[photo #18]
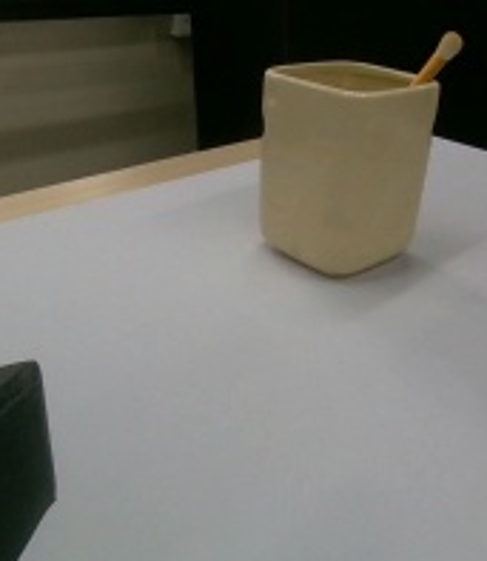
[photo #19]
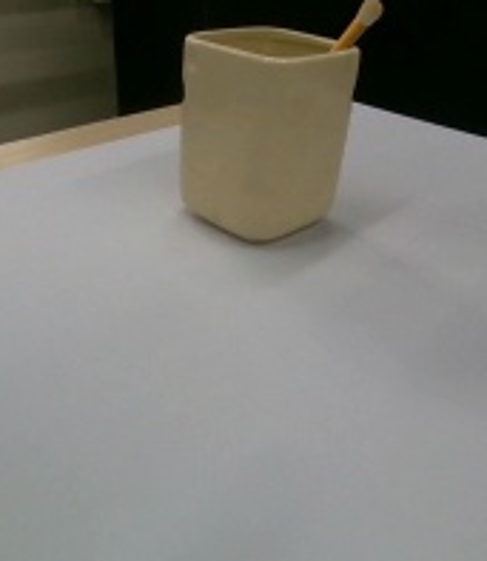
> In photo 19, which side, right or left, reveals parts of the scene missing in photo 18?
Right
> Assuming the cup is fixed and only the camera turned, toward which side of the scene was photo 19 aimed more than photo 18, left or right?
Right
